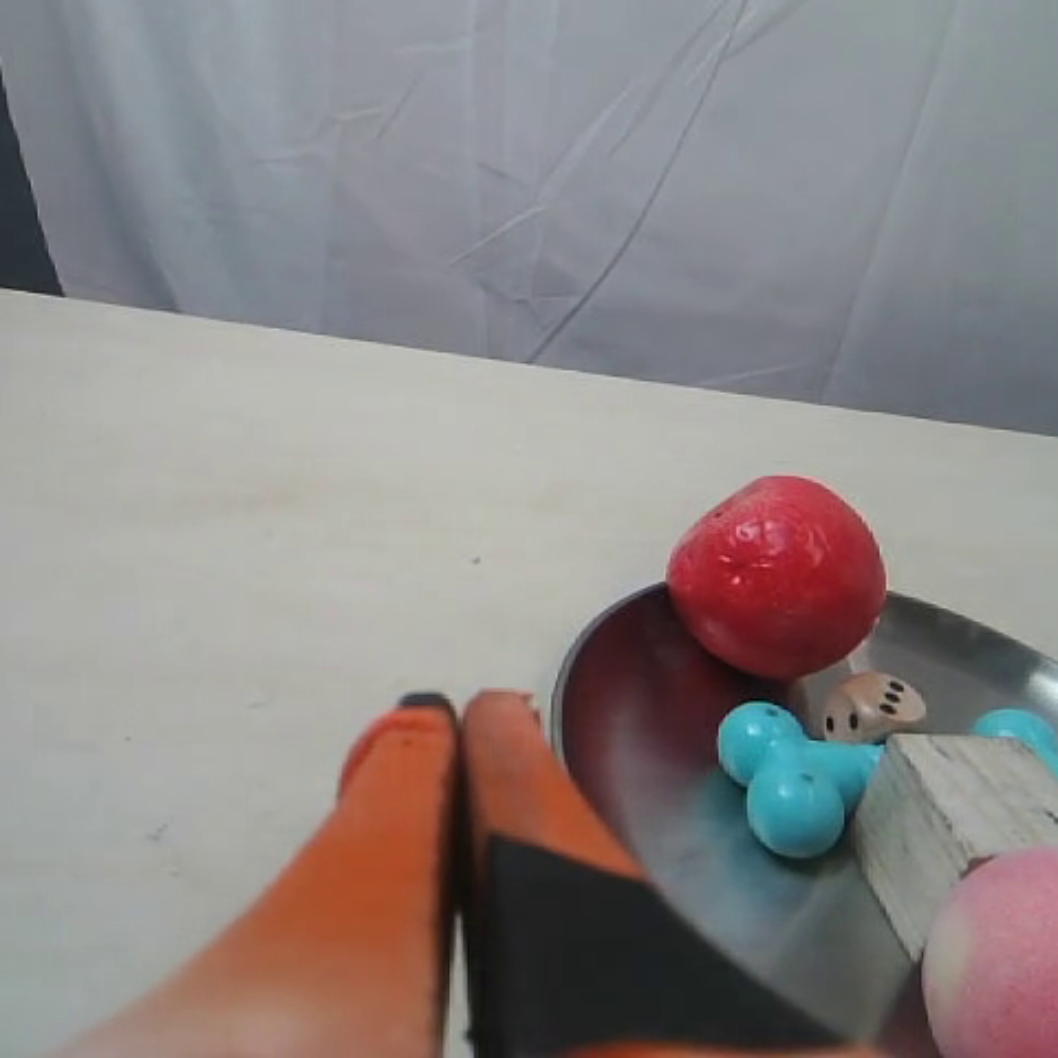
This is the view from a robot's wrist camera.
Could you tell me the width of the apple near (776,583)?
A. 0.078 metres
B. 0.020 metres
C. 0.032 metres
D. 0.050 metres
A.
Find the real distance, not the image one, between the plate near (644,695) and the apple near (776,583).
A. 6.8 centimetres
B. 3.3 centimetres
A.
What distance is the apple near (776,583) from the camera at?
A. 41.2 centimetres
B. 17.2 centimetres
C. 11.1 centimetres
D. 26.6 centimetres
A.
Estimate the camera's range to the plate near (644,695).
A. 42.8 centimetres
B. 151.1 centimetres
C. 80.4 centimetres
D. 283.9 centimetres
A.
